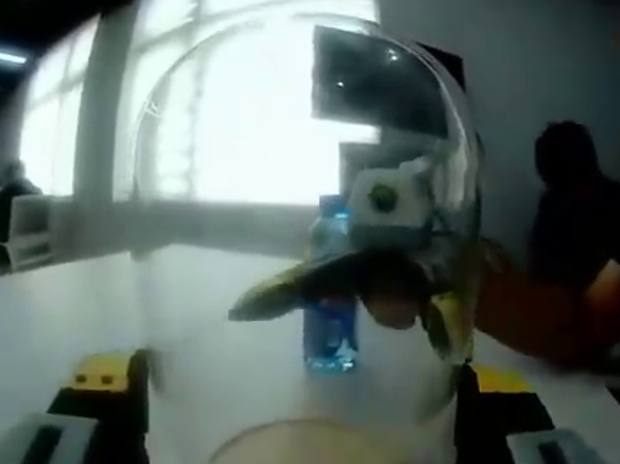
* **proximity winner pixel <315, 338> vs pixel <409, 181>:** pixel <409, 181>
* **Euclidean distance pixel <159, 418> to pixel <440, 444>:** 278 millimeters
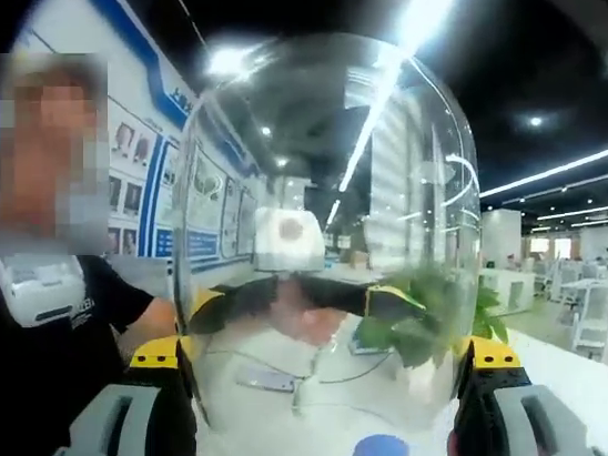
* **proximity winner pixel <143, 166> vs pixel <302, 107>:** pixel <302, 107>
* **Euclidean distance pixel <280, 181> to pixel <504, 219>:** 5958 millimeters
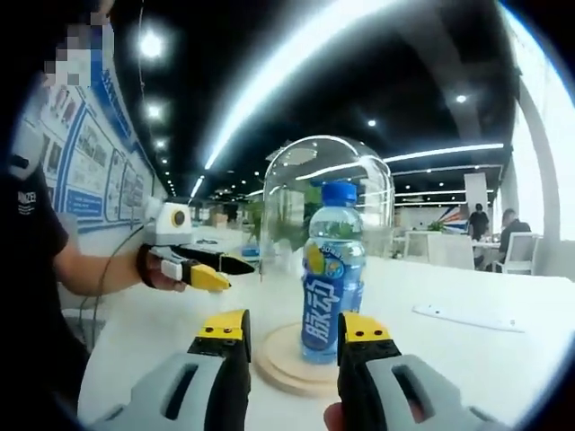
* **proximity winner the domed Mizone bottle seen at <331, 269> vs pixel <455, 273>:** the domed Mizone bottle seen at <331, 269>
* **Euclidean distance pixel <361, 294> to pixel <221, 177>:** 5630 millimeters
